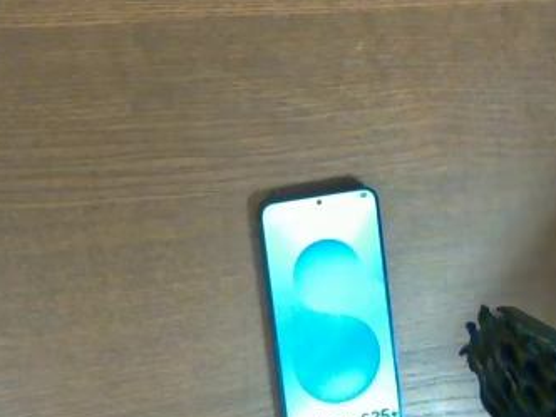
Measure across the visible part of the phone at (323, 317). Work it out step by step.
Real span ≈ 7.2 cm
Edge pixels: (274, 323), (389, 310)
Span in pixels = √((389 − 274)² + (323 − 310)²) = 116 px
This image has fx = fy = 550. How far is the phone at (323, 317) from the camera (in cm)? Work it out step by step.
Distance = focal length × real span / span in pixels = 550 × 7.2 / 116 = 34.1 cm
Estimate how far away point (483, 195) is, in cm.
35.8
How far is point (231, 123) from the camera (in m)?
0.329
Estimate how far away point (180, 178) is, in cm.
32.4
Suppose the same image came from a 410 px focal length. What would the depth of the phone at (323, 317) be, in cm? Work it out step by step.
Distance = focal length × real span / span in pixels = 410 × 7.2 / 116 = 25.4 cm
